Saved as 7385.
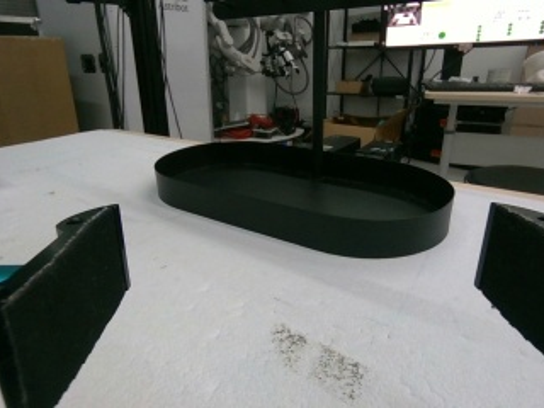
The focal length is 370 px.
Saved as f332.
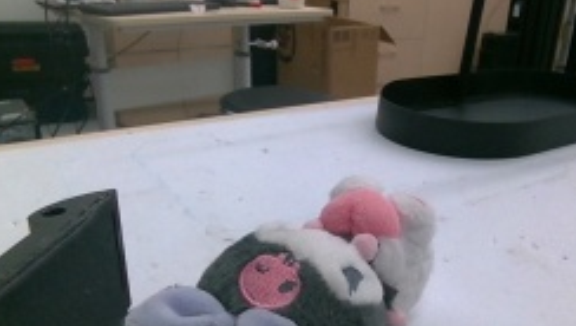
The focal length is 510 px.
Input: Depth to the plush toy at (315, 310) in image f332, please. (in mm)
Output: approximately 144 mm
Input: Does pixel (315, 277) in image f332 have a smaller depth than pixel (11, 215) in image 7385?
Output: yes
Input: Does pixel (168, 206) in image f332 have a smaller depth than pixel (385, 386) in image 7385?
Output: no
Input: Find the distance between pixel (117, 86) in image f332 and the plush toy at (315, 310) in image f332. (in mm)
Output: approximately 1891 mm
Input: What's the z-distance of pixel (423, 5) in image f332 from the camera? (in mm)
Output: approximately 2923 mm
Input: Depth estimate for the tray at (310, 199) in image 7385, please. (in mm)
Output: approximately 361 mm
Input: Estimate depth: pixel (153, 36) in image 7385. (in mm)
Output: approximately 1422 mm
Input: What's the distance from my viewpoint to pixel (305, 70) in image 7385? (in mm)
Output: approximately 3509 mm
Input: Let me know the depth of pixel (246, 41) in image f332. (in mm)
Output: approximately 2125 mm
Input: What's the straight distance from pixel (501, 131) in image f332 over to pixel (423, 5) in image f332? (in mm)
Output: approximately 2753 mm
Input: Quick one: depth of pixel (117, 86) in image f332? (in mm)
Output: approximately 1901 mm
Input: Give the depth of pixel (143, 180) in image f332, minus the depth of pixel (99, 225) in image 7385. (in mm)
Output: 270 mm
